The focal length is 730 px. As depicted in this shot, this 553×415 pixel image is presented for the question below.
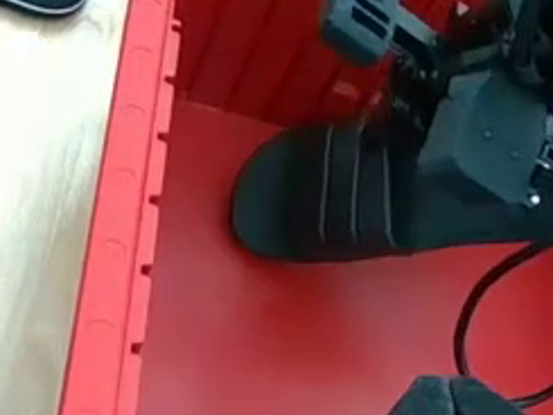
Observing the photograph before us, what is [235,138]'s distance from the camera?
0.578 m

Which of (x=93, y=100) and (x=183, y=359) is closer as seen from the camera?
(x=183, y=359)

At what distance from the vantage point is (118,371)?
24.9 centimetres

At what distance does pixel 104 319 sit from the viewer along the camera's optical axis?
25.6cm

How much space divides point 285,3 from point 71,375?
329mm

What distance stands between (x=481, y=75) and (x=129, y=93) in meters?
0.164

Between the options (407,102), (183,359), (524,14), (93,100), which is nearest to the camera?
(524,14)

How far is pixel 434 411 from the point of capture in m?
0.087

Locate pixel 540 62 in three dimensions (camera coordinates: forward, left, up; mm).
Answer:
(342, -125, 69)

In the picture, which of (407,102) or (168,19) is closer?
(168,19)

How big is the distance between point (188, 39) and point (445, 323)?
0.282 m

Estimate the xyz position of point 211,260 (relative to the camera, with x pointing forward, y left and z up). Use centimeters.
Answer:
(51.6, 4.3, -3.8)

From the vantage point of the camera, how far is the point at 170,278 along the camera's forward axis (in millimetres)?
498

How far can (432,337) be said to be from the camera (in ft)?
1.797

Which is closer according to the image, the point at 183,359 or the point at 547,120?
the point at 547,120

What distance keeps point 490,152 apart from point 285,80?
243 millimetres

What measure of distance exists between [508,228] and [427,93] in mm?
85

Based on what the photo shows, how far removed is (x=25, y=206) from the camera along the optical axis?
0.494m

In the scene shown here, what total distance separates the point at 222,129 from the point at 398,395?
0.790ft

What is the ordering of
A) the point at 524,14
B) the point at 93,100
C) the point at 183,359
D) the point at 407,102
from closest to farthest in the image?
the point at 524,14, the point at 407,102, the point at 183,359, the point at 93,100

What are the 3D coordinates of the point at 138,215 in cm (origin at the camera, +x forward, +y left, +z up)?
(28.4, 5.0, -0.4)

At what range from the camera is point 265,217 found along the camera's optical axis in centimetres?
52.0

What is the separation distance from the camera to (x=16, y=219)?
0.486m
